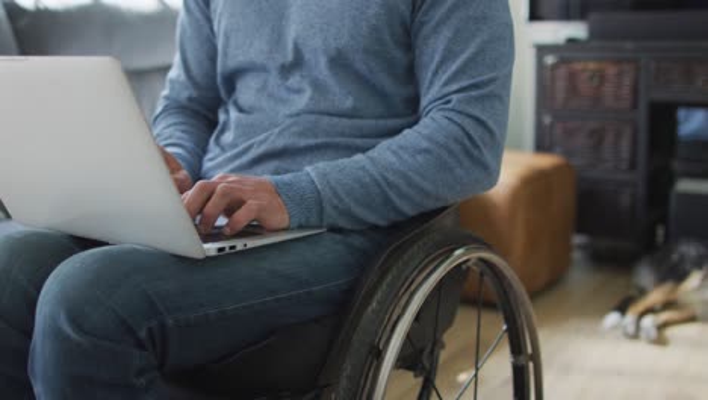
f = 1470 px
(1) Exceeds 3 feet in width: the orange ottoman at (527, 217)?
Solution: Nope.
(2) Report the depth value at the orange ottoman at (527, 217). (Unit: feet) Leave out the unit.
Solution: 12.5
